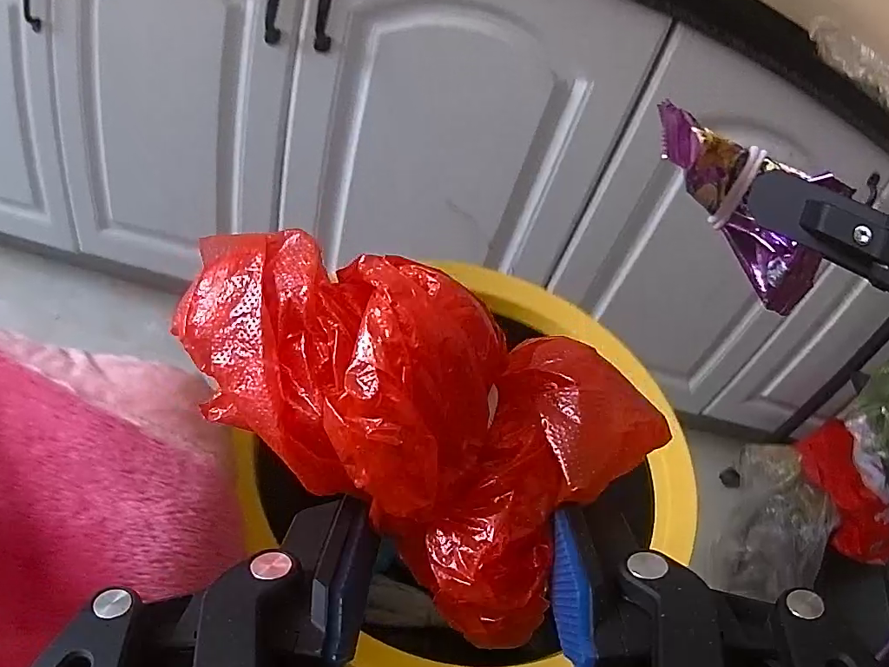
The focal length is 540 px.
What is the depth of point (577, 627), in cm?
7.1
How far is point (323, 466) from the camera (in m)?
0.092
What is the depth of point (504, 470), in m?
0.093
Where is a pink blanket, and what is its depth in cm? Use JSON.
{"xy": [88, 498], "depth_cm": 15.0}
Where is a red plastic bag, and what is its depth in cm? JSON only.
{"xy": [382, 385], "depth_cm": 8.5}
